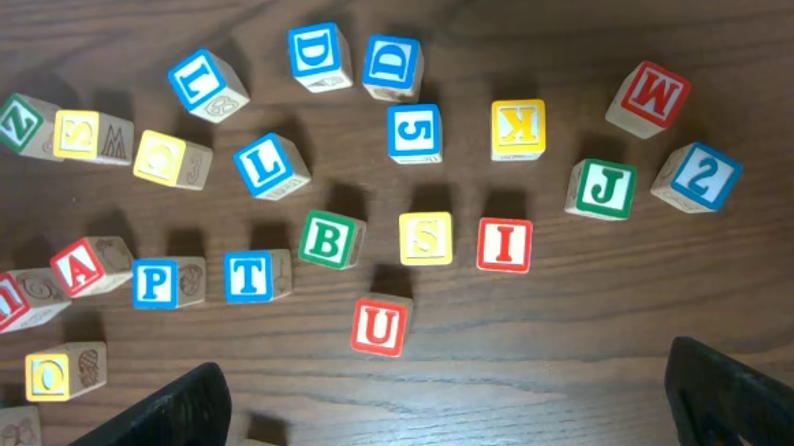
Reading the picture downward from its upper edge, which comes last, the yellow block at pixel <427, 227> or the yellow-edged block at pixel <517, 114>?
the yellow block
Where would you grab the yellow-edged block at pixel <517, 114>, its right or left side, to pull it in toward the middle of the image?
left
